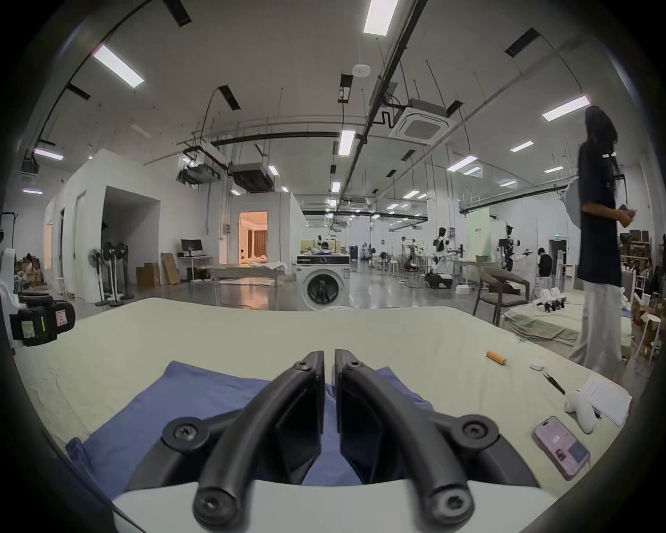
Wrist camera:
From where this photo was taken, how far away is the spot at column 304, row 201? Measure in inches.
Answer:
357 in.
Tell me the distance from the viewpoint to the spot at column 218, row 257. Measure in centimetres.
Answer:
606 cm.
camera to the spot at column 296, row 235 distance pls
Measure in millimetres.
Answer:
7794 mm.
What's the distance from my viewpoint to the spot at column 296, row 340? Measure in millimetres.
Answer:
670 mm.
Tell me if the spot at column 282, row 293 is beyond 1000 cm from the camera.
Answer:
No.
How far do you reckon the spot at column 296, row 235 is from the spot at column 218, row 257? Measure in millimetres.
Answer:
3163 mm.
